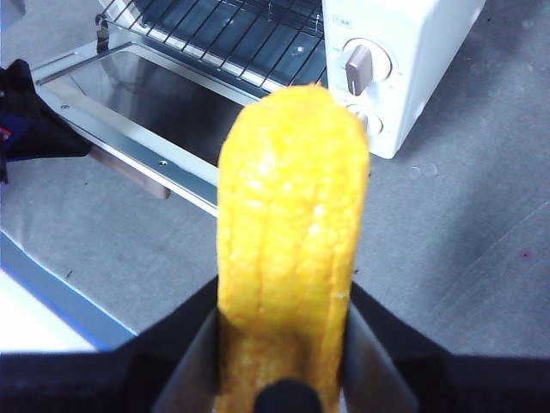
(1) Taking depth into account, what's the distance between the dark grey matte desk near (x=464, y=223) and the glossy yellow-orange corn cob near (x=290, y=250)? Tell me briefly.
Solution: approx 33.1 cm
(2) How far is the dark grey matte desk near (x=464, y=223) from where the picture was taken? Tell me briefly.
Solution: Roughly 37.2 cm.
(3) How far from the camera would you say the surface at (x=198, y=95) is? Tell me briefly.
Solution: Approximately 43.3 cm.
